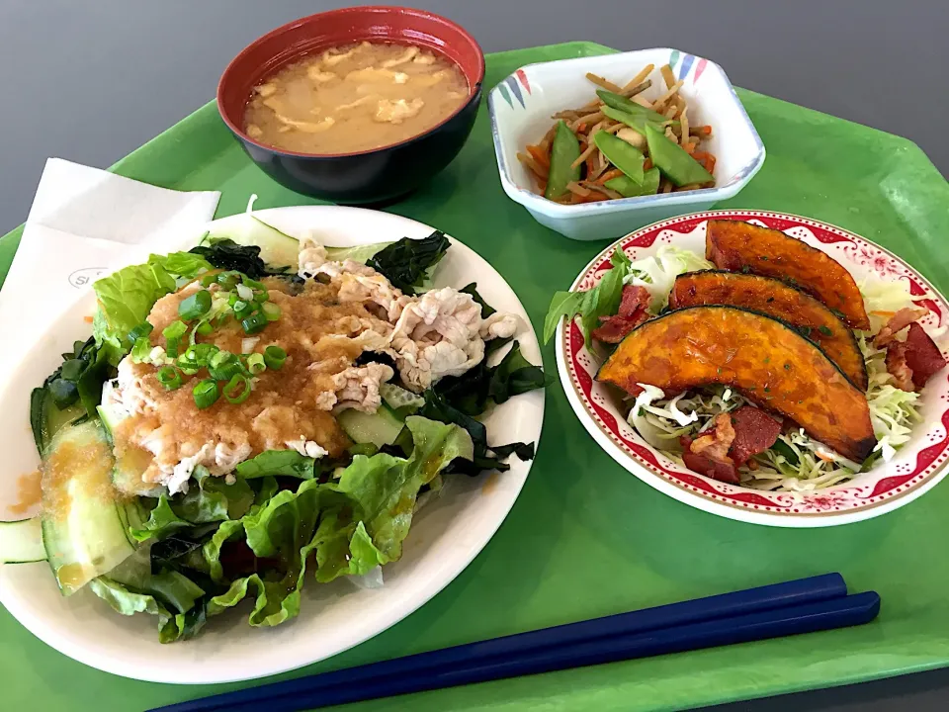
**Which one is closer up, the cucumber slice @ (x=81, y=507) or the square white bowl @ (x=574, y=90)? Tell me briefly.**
Going with the cucumber slice.

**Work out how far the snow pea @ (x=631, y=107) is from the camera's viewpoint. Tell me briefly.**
Approximately 40.3 centimetres.

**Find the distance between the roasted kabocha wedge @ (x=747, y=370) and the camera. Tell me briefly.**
Somewhere near 29.5 centimetres.

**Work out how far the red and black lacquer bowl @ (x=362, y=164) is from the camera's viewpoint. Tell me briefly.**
Approximately 37.3 centimetres.

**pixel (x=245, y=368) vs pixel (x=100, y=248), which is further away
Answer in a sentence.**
Pixel (x=100, y=248) is more distant.

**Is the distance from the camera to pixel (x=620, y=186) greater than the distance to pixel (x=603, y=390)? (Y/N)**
Y

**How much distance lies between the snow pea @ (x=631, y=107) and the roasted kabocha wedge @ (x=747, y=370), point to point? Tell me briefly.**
~15.8 centimetres

